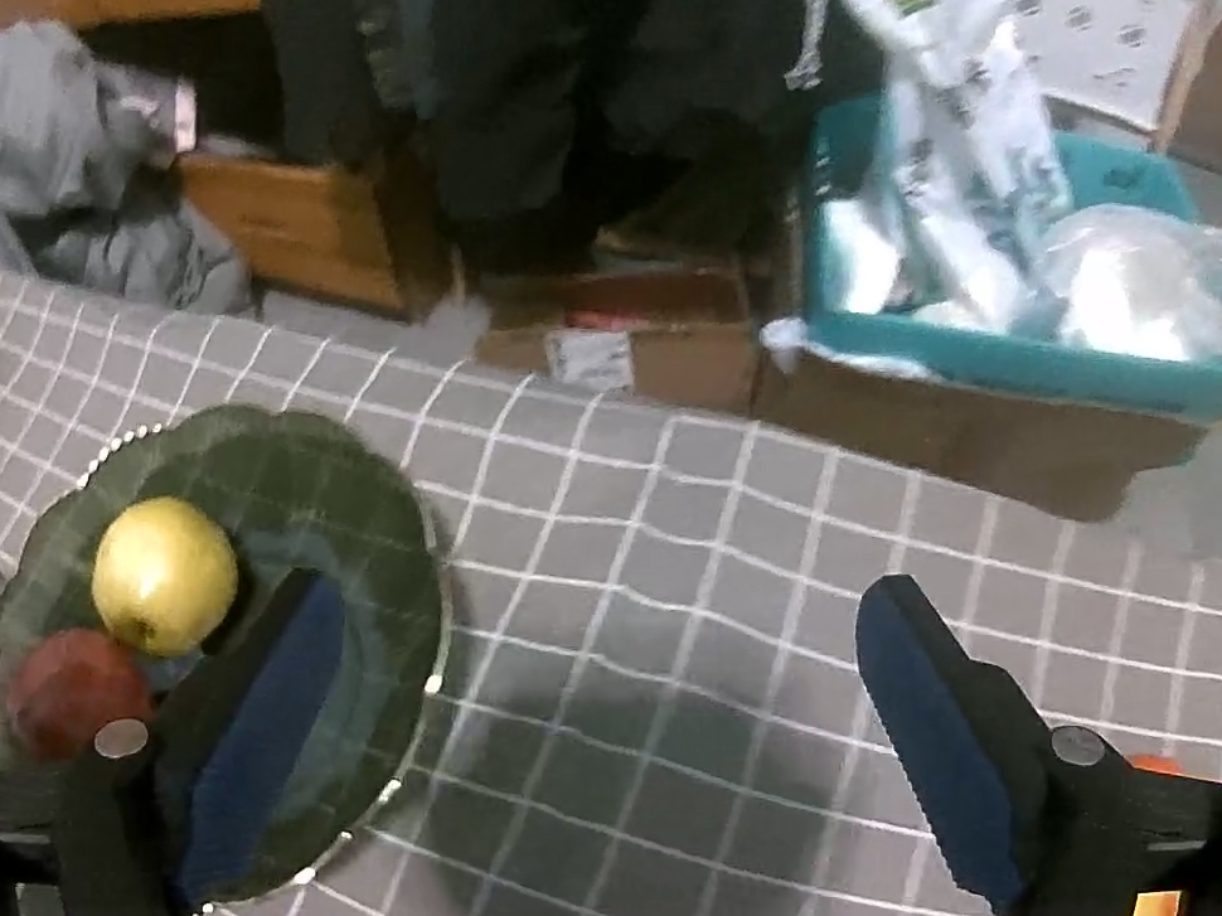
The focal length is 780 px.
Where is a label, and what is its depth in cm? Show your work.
Location: (591, 359)
Edges: (548, 359), (631, 359)
Span in the image = 631 − 548 = 83 px
Actual span ≈ 7.8 cm
Distance = focal length × actual span / span in the image = 780 × 7.8 / 83 = 73.3 cm
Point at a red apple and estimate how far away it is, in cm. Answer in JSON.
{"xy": [79, 683], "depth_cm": 24.9}
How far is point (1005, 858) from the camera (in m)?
0.058
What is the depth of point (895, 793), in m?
0.268
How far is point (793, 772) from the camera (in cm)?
27.4
